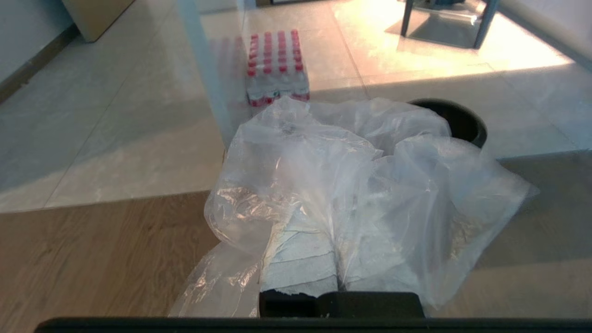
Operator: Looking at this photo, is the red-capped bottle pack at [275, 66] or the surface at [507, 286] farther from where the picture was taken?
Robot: I think the red-capped bottle pack at [275, 66].
